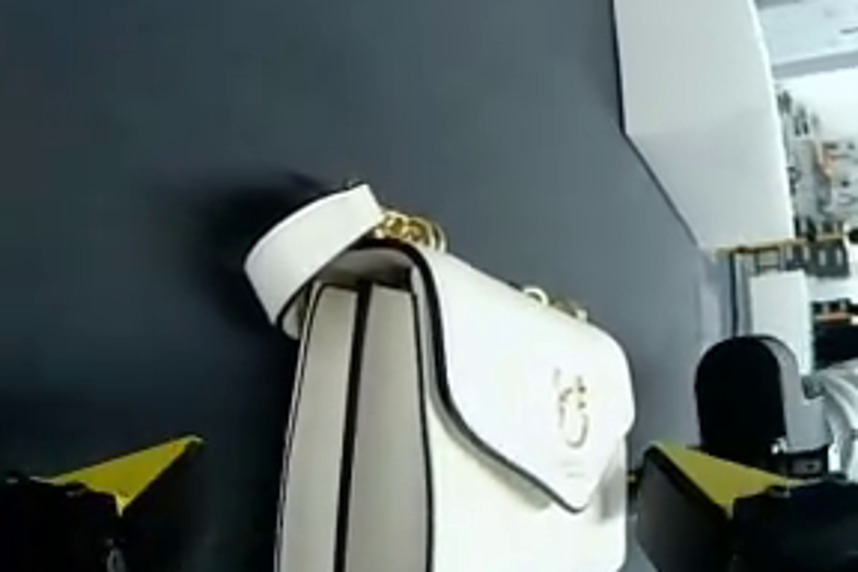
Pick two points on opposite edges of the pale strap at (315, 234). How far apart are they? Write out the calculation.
True size ≈ 4.6 cm
Edges: (263, 307), (351, 187)
Size in the image = √((351 − 263)² + (307 − 187)²) = 149 px
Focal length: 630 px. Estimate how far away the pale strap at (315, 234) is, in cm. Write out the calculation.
Distance from the camera = focal length × true size / size in the image = 630 × 4.6 / 149 = 19.4 cm
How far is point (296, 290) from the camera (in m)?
0.18
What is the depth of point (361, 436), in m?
0.19
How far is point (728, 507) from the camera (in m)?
0.08
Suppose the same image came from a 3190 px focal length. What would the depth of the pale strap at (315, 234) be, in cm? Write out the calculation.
Distance from the camera = focal length × true size / size in the image = 3190 × 4.6 / 149 = 98.5 cm
